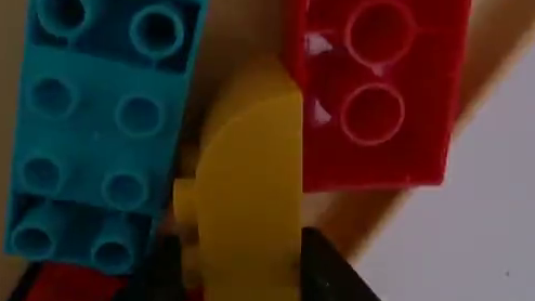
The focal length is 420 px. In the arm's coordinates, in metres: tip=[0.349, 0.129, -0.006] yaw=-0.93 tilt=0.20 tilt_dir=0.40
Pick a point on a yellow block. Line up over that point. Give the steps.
Yellow block: at (253, 204)
Spot straight below the gripper: (243, 253)
Error right in the image ≈ 0.002 m
Error up in the image ≈ 0.020 m
Image right, in the arm's axes = (cos(yaw), sin(yaw)) = (cos(-0.93), sin(-0.93)) = (0.598, -0.802)
Image up, in the arm's axes = (-sin(yaw), cos(yaw)) = (0.802, 0.598)
Move = error right × image right + error up × image up = 0.002 × (0.598, -0.802) + 0.020 × (0.802, 0.598) = (0.017, 0.010) m
Goal = tip + move = (0.349, 0.129) + (0.017, 0.010) = (0.366, 0.139) m
Distance to move = √(0.017² + 0.010²) = 0.01972 m
Lined up before moving (within 0.02 m)? 0.01972 < 0.02, so yes
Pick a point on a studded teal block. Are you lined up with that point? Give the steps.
Studded teal block: at (102, 107)
Spot straight below the gripper: (243, 253)
Error right in the image ≈ -0.027 m
Error up in the image ≈ 0.036 m
Image right, in the arm's axes = (cos(yaw), sin(yaw)) = (cos(-0.93), sin(-0.93)) = (0.598, -0.802)
Image up, in the arm's axes = (-sin(yaw), cos(yaw)) = (0.802, 0.598)
Move = error right × image right + error up × image up = -0.027 × (0.598, -0.802) + 0.036 × (0.802, 0.598) = (0.013, 0.043) m
Goal = tip + move = (0.349, 0.129) + (0.013, 0.043) = (0.362, 0.172) m
Distance to move = √(0.013² + 0.043²) = 0.045 m
Lined up (within 0.02 m)? 0.045 ≥ 0.02, so no
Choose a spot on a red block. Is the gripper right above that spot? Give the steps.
Red block: at (383, 21)
Spot straight below the gripper: (243, 253)
Error right in the image ≈ 0.027 m
Error up in the image ≈ 0.052 m
Image right, in the arm's axes = (cos(yaw), sin(yaw)) = (cos(-0.93), sin(-0.93)) = (0.598, -0.802)
Image up, in the arm's axes = (-sin(yaw), cos(yaw)) = (0.802, 0.598)
Move = error right × image right + error up × image up = 0.027 × (0.598, -0.802) + 0.052 × (0.802, 0.598) = (0.058, 0.009) m
Goal = tip + move = (0.349, 0.129) + (0.058, 0.009) = (0.407, 0.138) m
Distance to move = √(0.058² + 0.009²) = 0.059 m
Lined up (within 0.02 m)? 0.059 ≥ 0.02, so no
